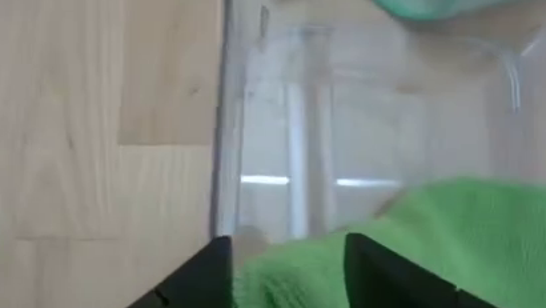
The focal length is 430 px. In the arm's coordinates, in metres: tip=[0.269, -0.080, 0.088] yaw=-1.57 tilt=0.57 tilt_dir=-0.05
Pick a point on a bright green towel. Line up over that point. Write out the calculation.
Bright green towel: pixel (478, 240)
Spot straight below the gripper: (260, 259)
Error right in the picture ≈ 0.095 m
Error up in the picture ≈ 0.009 m
Picture right, in the arm's axes = (cos(yaw), sin(yaw)) = (cos(-1.57), sin(-1.57)) = (0.001, -1.000)
Picture up, in the arm's axes = (-sin(yaw), cos(yaw)) = (1.000, 0.001)
Move = error right · picture right + error up · picture up = 0.095 · (0.001, -1.000) + 0.009 · (1.000, 0.001) = (0.009, -0.095) m
Target = tip + move = (0.269, -0.080) + (0.009, -0.095) = (0.278, -0.175) m
Length of the move = √(0.009² + (-0.095)²) = 0.095 m
Lined up before the move (within 0.02 m)? 0.095 ≥ 0.02, so no
